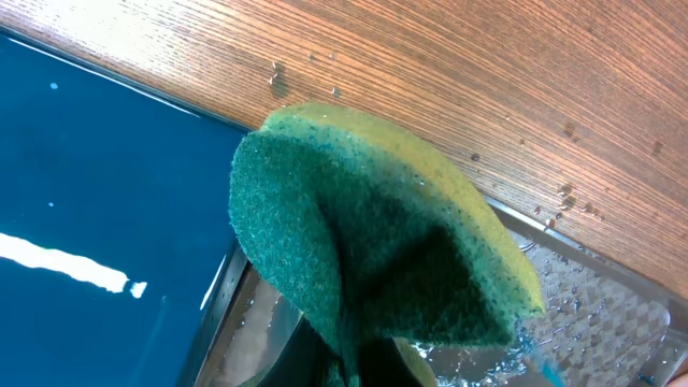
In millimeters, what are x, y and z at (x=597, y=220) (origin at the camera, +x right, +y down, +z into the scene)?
(202, 21, 277)

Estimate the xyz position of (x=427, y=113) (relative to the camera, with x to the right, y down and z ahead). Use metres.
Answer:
(0.053, -0.052, 0.224)

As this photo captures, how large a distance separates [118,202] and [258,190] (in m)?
0.161

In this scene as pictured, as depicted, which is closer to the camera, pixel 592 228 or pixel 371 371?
pixel 371 371

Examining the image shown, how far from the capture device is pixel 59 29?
0.174m

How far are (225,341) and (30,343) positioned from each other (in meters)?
0.114

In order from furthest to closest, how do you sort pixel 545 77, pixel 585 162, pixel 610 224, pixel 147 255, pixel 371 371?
pixel 610 224
pixel 585 162
pixel 545 77
pixel 147 255
pixel 371 371

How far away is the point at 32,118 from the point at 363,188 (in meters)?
0.202

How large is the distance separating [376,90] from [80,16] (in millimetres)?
160

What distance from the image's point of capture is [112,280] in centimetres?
21.2

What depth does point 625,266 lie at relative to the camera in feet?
0.974

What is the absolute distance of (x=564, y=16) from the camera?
0.224 meters

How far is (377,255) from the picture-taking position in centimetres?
7.3

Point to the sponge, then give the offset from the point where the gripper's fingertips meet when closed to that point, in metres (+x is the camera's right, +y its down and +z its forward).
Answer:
[366, 237], offset (0.005, -0.025, -0.022)

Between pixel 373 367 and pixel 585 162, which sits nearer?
pixel 373 367

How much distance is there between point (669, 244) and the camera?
30.1cm

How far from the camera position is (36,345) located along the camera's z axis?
214 mm

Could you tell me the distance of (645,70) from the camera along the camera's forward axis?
0.247m
